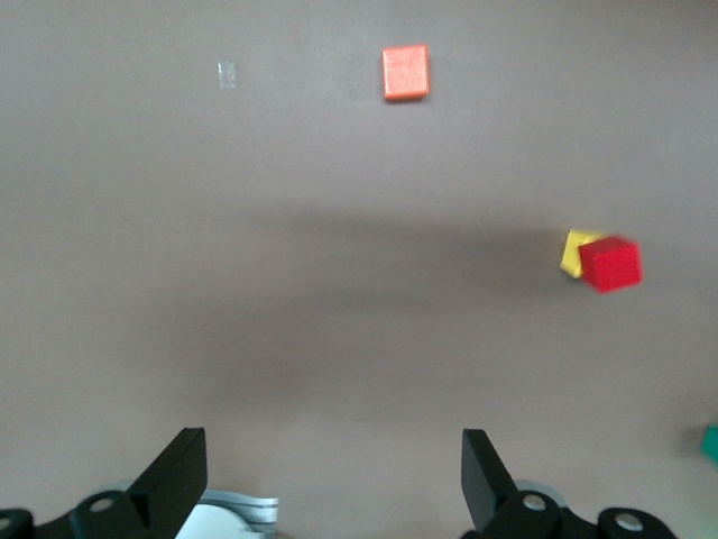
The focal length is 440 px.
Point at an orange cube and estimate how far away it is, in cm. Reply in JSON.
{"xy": [405, 64], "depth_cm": 47.2}
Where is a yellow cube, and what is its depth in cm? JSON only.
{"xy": [577, 238], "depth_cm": 55.8}
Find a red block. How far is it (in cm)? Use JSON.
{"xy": [609, 258], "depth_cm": 48.8}
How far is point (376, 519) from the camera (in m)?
0.734
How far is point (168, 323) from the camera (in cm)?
62.9
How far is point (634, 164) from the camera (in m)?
0.549
